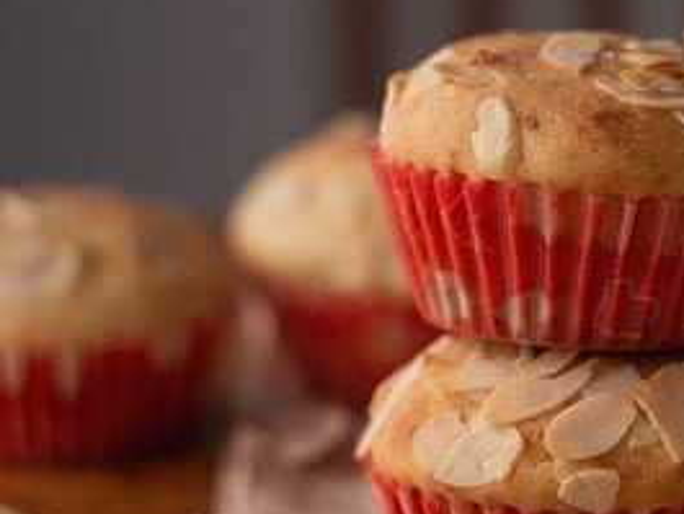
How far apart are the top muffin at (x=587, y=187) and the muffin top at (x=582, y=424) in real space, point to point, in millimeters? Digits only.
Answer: 39
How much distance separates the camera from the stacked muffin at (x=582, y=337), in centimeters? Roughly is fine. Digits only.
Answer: 59
